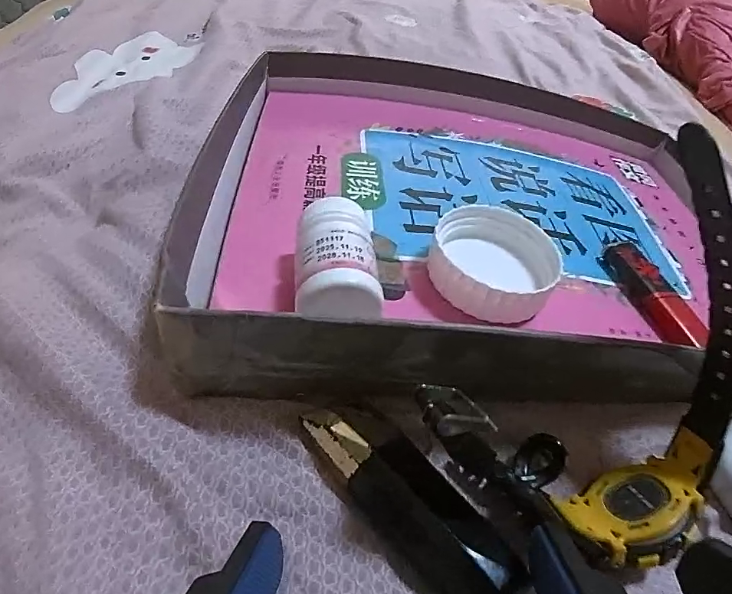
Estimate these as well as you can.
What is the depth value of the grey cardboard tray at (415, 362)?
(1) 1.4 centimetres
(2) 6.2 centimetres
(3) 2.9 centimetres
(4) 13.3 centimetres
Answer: (4) 13.3 centimetres
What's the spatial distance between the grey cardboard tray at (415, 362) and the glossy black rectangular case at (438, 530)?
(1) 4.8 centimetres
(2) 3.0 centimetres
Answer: (1) 4.8 centimetres
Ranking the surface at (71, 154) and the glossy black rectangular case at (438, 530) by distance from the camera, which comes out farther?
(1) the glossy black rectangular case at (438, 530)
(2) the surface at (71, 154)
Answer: (2) the surface at (71, 154)
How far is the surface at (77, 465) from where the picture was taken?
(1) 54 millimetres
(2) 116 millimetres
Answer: (2) 116 millimetres
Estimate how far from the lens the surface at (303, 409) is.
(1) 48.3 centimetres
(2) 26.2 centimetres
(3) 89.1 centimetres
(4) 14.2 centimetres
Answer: (4) 14.2 centimetres
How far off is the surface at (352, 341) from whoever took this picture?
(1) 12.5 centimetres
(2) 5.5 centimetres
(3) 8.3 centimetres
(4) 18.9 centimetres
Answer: (1) 12.5 centimetres
